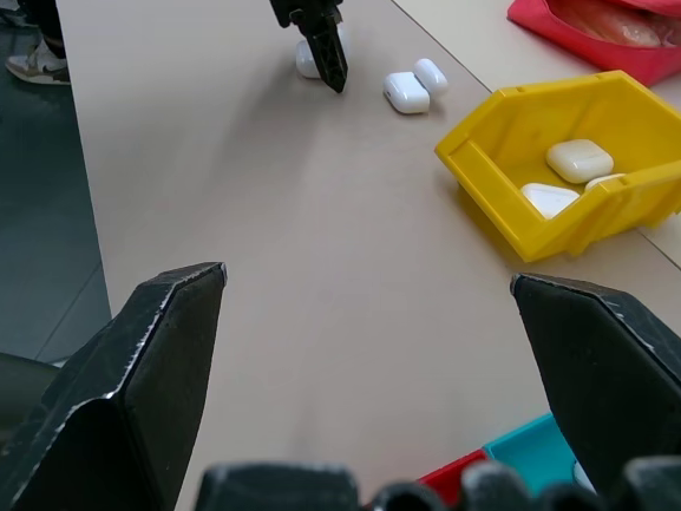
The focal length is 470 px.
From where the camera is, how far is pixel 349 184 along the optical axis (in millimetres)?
349

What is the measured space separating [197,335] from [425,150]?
336 millimetres

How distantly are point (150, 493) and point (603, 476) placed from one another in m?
0.067

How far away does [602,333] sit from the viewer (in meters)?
0.071

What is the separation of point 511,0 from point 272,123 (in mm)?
457

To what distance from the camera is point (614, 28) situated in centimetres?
52.0

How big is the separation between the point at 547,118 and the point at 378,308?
0.208 m

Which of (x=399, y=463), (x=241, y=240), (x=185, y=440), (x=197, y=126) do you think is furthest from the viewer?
(x=197, y=126)

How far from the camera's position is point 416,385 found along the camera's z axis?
9.94 inches

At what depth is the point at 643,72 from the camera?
1.680ft

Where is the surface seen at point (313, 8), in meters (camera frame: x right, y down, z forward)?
(-0.022, -0.197, 0.368)

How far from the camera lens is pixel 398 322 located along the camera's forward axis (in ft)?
0.906

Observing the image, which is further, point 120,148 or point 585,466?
point 120,148

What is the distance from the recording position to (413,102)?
407 millimetres

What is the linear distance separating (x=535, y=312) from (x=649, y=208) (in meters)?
0.293

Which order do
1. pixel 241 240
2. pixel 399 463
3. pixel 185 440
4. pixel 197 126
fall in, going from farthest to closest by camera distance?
pixel 197 126
pixel 241 240
pixel 399 463
pixel 185 440

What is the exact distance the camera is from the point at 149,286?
0.247 feet

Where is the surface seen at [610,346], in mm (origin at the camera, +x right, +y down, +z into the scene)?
(40, 14, 69)

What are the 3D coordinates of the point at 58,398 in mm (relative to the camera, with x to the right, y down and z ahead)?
(-34, 17, 55)

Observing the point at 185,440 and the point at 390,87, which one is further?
the point at 390,87

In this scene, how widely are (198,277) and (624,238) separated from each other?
1.174ft

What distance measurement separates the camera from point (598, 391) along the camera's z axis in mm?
72

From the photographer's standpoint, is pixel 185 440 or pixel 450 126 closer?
pixel 185 440
